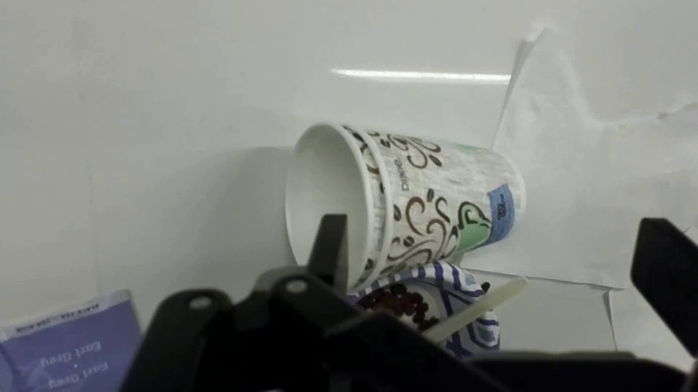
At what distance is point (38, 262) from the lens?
0.274m

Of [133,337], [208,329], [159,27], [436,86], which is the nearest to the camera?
[208,329]

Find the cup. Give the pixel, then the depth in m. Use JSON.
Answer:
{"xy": [420, 200], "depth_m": 0.261}

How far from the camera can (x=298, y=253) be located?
0.328 meters

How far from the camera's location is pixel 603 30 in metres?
0.381

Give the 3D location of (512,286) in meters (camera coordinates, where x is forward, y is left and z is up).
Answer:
(0.345, -0.107, -0.060)

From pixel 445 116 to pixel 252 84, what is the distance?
12.7cm

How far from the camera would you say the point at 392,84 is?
0.325 meters

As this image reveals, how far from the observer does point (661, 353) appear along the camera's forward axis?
0.524 meters

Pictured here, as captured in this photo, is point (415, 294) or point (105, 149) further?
point (415, 294)

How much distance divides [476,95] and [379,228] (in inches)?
5.93

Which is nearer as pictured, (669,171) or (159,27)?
(159,27)

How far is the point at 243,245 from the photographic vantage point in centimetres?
31.5

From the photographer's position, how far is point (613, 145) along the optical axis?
417 millimetres

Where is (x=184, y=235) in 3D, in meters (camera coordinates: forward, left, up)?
(0.299, 0.089, -0.021)

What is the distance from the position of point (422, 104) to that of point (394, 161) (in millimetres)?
91

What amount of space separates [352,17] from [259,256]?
149 mm

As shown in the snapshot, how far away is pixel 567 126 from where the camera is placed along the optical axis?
0.390m
